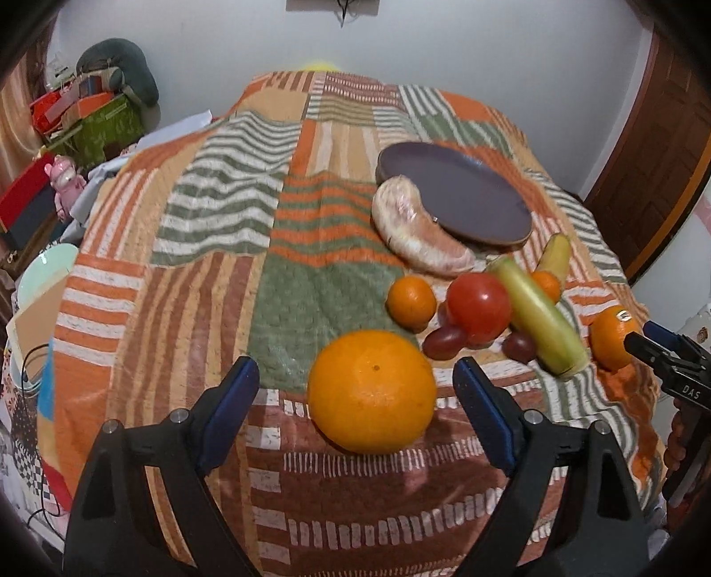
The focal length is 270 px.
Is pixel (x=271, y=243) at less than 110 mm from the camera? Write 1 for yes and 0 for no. 0
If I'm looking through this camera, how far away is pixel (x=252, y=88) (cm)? About 47.7 cm from the camera.
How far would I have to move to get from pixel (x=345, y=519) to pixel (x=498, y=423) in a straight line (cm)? Best guess: 9.1 cm.
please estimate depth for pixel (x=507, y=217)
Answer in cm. Looks like 27.6 cm.
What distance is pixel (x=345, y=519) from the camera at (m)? It's roughly 0.096 m from the lens.
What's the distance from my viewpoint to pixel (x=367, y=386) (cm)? Around 10.9 cm.
